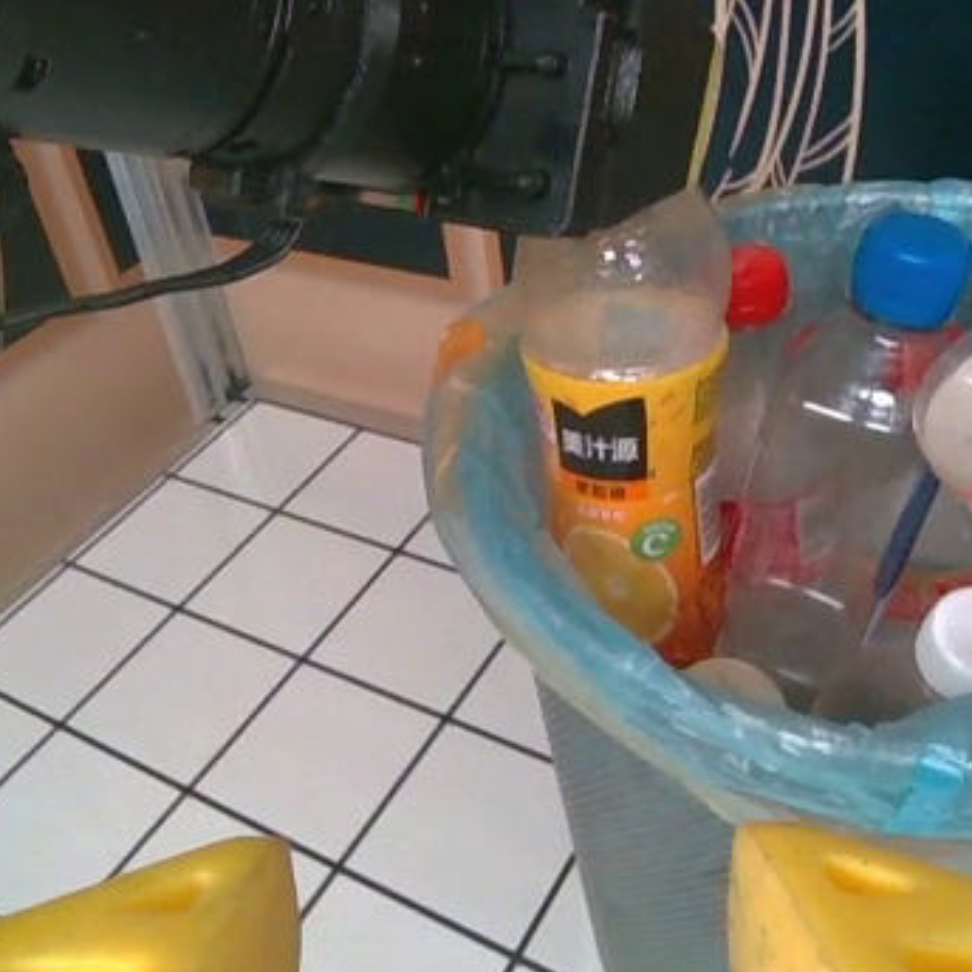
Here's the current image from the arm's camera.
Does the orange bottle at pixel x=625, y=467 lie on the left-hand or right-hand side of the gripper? Right
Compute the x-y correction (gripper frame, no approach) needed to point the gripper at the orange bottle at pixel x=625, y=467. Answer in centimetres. 3.9 centimetres to the right / 6.9 centimetres down
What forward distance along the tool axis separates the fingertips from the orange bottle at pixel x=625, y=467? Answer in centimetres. 22.4 centimetres
